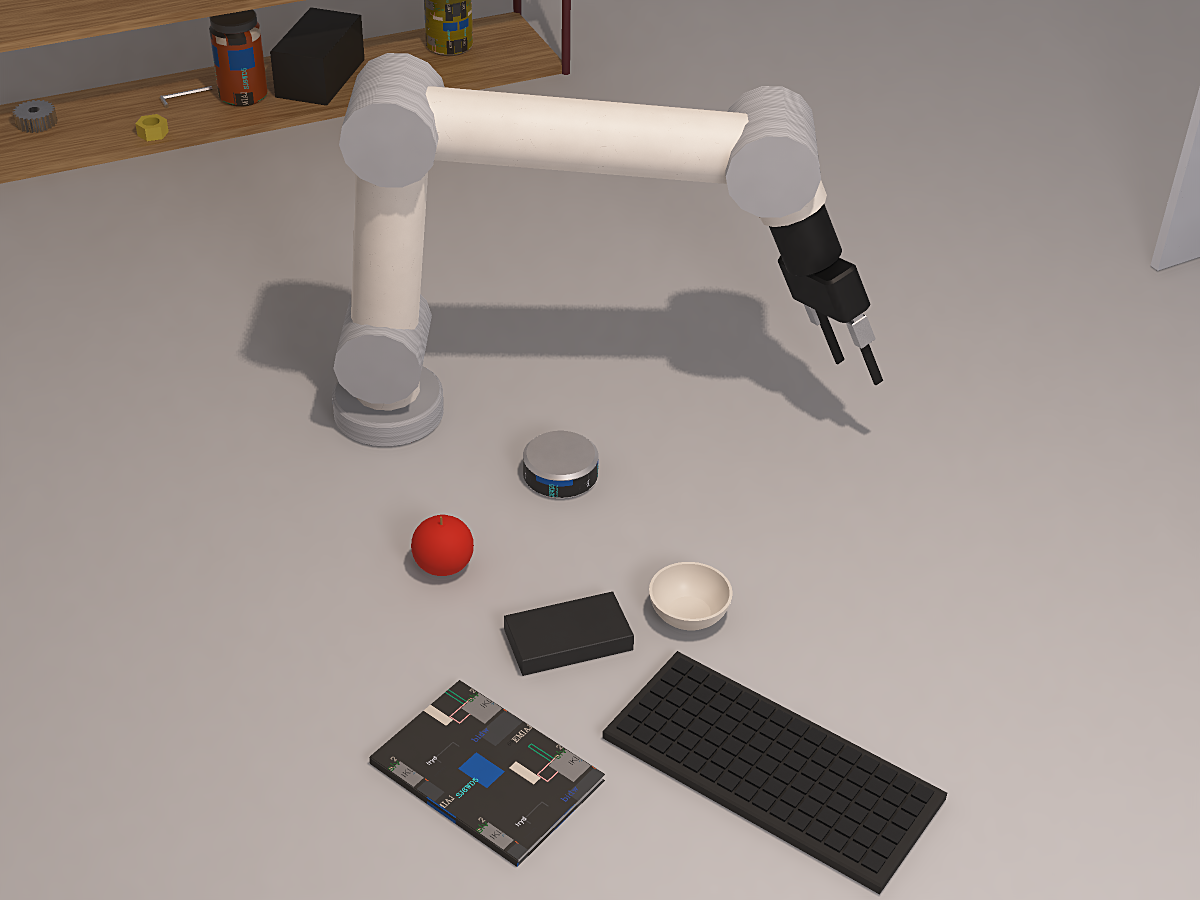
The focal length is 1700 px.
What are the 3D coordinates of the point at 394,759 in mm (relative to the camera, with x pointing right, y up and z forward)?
(-193, -291, 1599)

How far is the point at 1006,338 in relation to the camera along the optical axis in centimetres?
214.7

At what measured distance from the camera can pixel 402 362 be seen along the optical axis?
1891mm

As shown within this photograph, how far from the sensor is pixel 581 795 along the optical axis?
5.156 feet

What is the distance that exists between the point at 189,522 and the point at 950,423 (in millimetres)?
885

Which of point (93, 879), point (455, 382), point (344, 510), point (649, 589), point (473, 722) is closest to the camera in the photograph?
point (93, 879)

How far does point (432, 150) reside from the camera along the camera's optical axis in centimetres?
171.5

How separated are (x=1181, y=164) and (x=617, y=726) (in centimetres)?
110.2

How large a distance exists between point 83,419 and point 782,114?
88.2 cm

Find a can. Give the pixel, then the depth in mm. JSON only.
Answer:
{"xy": [560, 464], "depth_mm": 1890}

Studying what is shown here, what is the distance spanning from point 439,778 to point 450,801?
0.03m

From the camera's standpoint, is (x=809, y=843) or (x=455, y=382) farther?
(x=455, y=382)

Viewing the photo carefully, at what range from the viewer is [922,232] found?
2.33 meters

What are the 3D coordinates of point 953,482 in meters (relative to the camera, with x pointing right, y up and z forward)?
(0.402, -0.037, 1.934)

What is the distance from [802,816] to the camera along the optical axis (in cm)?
155.0

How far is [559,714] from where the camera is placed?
1.66 metres

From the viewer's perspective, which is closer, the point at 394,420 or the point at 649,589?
the point at 649,589

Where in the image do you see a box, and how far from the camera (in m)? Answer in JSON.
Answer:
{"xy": [568, 633], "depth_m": 1.710}

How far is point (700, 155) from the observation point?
1.76 m
